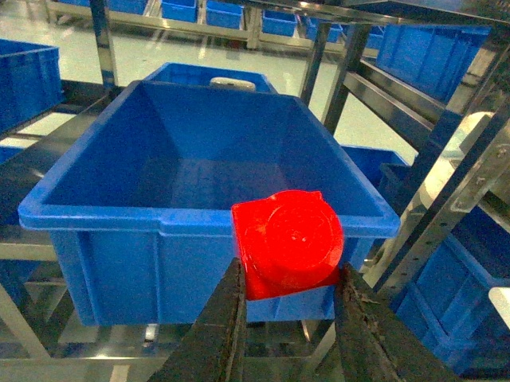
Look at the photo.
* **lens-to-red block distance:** 8.8 centimeters.
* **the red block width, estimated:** 3.1 centimeters.
